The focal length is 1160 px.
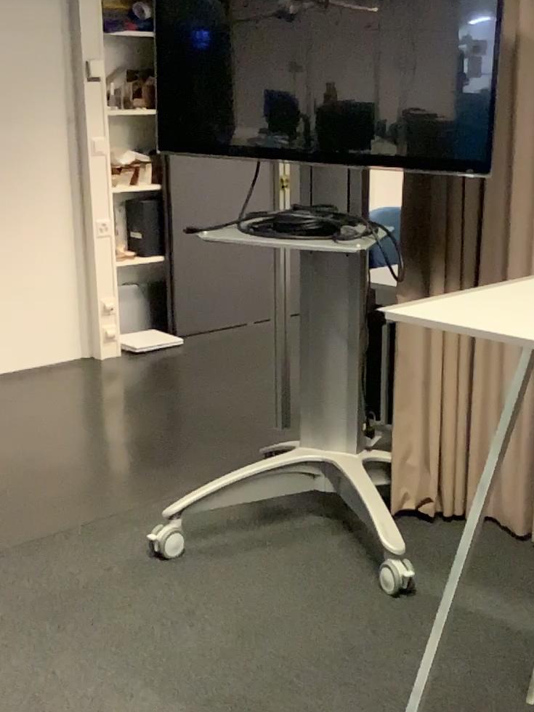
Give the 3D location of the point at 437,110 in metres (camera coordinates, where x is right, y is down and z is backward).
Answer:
(0.49, -0.71, -3.36)

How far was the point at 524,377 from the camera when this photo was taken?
11.9 ft

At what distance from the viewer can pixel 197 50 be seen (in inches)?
143

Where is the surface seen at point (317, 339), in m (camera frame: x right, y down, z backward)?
(0.17, -0.05, -3.87)

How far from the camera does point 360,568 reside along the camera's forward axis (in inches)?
141

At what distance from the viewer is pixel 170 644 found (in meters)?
3.11

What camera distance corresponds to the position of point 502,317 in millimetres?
1985

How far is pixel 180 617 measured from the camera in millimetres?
3273

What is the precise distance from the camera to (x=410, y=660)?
303cm

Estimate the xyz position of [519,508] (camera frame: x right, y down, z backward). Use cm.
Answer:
(83, 50, -374)

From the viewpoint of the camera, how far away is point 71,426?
16.5 feet

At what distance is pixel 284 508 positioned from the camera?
4.03m
